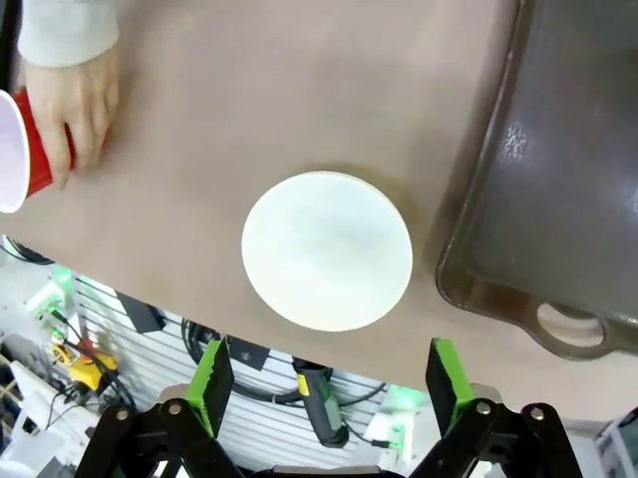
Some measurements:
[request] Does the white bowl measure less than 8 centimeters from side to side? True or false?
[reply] False
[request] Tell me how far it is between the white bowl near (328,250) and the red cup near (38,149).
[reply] 22.4 centimeters
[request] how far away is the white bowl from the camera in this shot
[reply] 23.9 centimeters
